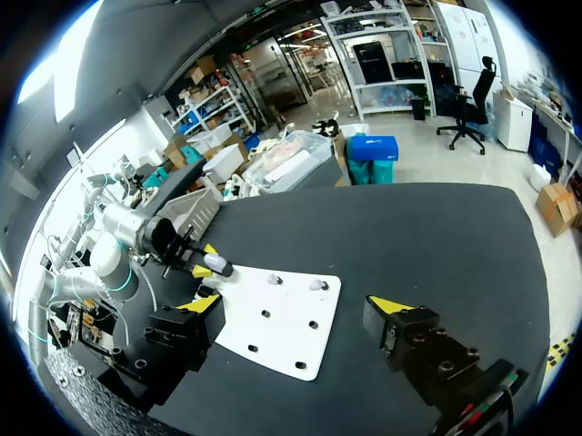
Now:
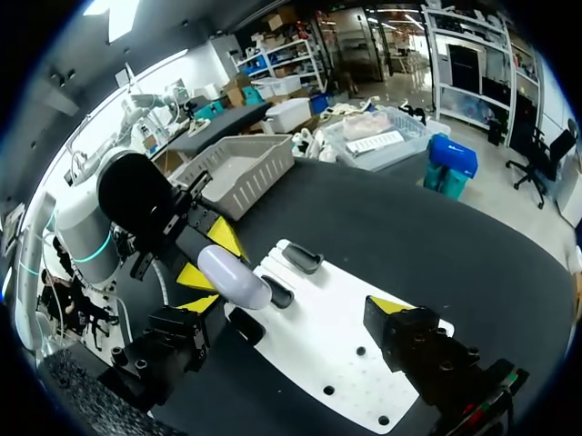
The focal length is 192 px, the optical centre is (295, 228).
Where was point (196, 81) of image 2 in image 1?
[139, 149]
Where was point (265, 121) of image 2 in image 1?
[203, 176]
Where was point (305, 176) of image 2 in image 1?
[229, 214]
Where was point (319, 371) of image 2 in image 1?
[245, 336]
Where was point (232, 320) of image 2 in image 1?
hidden
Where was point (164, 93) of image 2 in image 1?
[113, 169]
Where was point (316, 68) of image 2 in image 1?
[241, 111]
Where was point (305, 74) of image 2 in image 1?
[233, 119]
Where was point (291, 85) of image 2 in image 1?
[222, 135]
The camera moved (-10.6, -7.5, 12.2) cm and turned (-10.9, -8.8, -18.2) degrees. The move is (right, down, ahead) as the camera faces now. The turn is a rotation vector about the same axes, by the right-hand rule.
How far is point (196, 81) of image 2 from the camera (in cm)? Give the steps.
Match in image 1: (139, 149)
Lens distortion: too large to triangulate
Estimated depth ≈ 306.0 cm
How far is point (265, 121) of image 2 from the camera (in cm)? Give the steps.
Match in image 1: (203, 176)
Lens distortion: too large to triangulate
Estimated depth ≈ 132.9 cm
